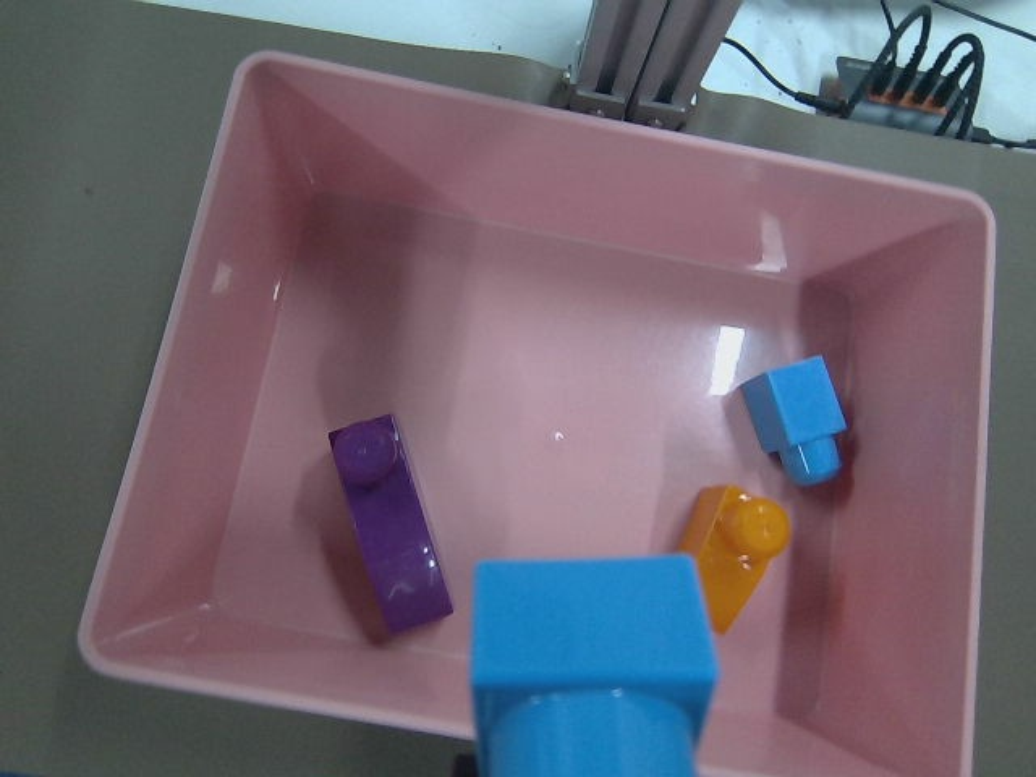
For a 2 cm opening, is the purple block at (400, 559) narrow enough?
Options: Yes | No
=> No
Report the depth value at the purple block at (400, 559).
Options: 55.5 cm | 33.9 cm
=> 33.9 cm
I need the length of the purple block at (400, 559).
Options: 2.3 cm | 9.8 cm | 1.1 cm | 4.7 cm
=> 9.8 cm
